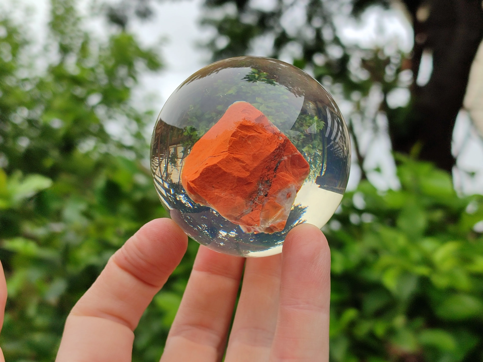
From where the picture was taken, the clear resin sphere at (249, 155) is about 114mm away.
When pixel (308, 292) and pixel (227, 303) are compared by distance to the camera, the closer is pixel (308, 292).
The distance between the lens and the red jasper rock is 114mm.
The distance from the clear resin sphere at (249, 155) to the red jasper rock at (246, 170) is 5mm.
